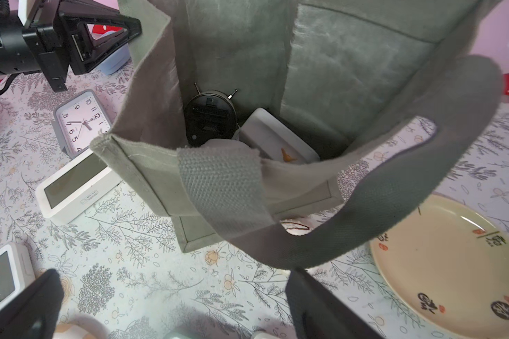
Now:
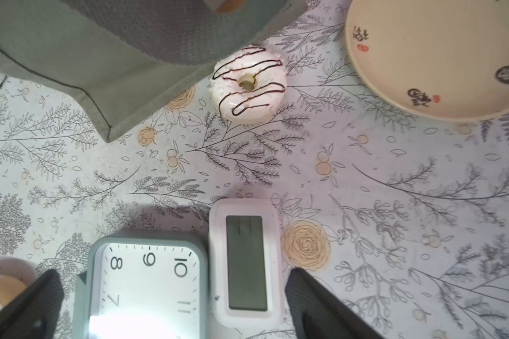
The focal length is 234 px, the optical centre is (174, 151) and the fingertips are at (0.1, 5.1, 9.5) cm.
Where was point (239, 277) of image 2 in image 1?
out of view
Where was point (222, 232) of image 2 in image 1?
out of view
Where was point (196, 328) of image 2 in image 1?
out of view
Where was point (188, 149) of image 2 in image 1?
[241, 279]
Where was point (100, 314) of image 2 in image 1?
out of view
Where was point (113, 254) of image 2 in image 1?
out of view
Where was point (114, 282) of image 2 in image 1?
out of view
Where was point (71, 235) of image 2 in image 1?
[141, 316]
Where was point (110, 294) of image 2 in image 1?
out of view
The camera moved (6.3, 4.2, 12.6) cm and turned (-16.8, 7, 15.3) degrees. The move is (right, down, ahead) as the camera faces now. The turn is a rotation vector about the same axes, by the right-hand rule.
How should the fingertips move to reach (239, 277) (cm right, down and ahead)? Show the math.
Match in image 1: out of view, so can't triangulate
Estimated depth: about 18.3 cm
Right of the camera: about 5.1 cm
Down from the camera: about 9.2 cm
Offset = (right, down, depth) - fingertips = (5.1, 9.2, 18.3) - (0.1, 5.1, 9.5) = (5.0, 4.1, 8.8) cm
Between the fingers? no
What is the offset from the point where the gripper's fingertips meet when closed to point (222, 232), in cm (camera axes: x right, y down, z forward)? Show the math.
Match in image 1: out of view, so can't triangulate
Estimated depth: about 19.0 cm
Right of the camera: about 3.9 cm
Down from the camera: about 6.1 cm
Offset = (right, down, depth) - fingertips = (3.9, 6.1, 19.0) - (0.1, 5.1, 9.5) = (3.8, 1.0, 9.5) cm
Between the fingers? no
